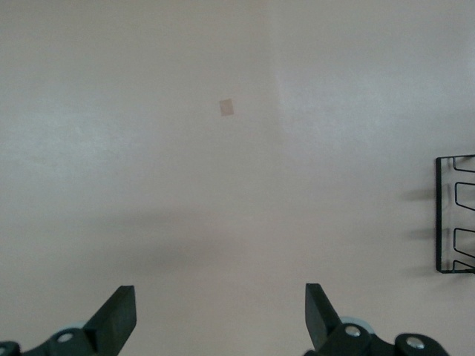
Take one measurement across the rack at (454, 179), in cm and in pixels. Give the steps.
Real size ~ 22.8 cm
Edges: (455, 156), (455, 272)
Apparent size = 272 - 156 = 116 px
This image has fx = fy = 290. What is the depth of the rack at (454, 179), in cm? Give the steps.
Distance = focal length * real size / apparent size = 290 * 22.8 / 116 = 57.0 cm
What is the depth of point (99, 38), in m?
0.55
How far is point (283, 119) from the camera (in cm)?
54.8
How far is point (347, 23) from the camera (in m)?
0.53
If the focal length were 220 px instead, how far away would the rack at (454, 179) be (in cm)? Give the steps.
Distance = focal length * real size / apparent size = 220 * 22.8 / 116 = 43.2 cm
